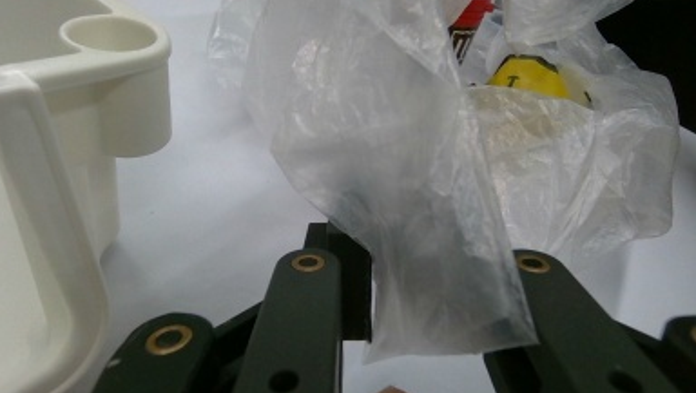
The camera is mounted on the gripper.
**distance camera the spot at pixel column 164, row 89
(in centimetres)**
8.6 cm

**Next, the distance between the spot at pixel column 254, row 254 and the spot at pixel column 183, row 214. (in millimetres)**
33 mm

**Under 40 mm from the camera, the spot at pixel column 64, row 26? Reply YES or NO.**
NO

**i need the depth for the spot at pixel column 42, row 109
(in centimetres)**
6.4 cm

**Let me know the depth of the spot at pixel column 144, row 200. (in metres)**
0.156 m

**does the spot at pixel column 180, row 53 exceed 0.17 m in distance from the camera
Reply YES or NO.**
YES

